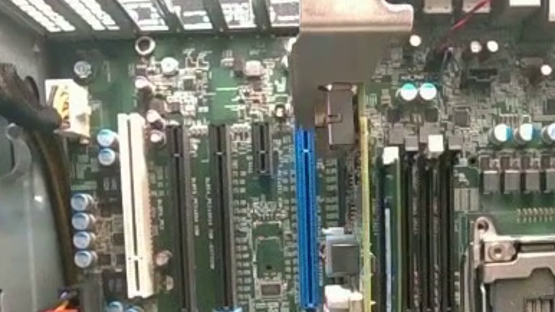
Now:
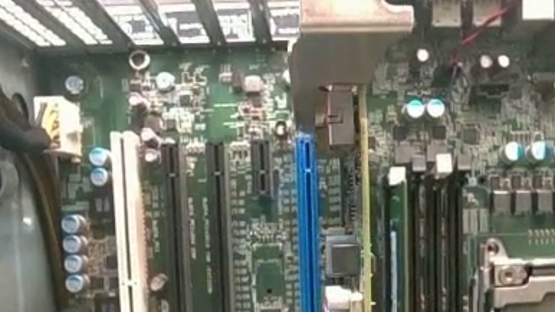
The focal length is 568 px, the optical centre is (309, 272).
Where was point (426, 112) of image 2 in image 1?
[419, 95]
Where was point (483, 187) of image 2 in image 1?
[474, 167]
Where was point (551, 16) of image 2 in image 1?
[537, 3]
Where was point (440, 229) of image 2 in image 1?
[432, 207]
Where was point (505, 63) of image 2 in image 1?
[494, 49]
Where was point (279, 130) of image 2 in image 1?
[278, 112]
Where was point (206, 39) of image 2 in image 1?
[209, 26]
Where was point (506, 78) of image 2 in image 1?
[495, 63]
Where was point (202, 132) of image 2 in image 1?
[204, 115]
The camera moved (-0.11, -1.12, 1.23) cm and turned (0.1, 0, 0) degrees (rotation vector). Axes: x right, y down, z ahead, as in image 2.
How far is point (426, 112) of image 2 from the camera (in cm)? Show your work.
Match in image 1: (419, 95)
Lens distortion: small
With the camera's turn undone = (419, 95) rotated by (-0.1, 0, 0) degrees = (419, 96)
Shift in y = 96 − 112 = -16 px
Pixels from centre = 96 − 272 = -176 px
Depth = (focal length × move down − pixels from centre × move ahead) ÷ shift = (568 × (-1.12) − (-176) × 1.23) ÷ (-16) = (-636.16 − (-216.48)) ÷ (-16) = -419.68 ÷ (-16) = 26.2 cm
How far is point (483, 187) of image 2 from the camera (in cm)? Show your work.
Match in image 1: (474, 167)
Lens distortion: small
With the camera's turn undone = (474, 167) rotated by (-0.1, 0, 0) degrees = (474, 168)
Shift in y = 168 − 187 = -19 px
Pixels from centre = 168 − 272 = -104 px
Depth = (focal length × move down − pixels from centre × move ahead) ÷ shift = (568 × (-1.12) − (-104) × 1.23) ÷ (-19) = (-636.16 − (-127.92)) ÷ (-19) = -508.24 ÷ (-19) = 26.7 cm
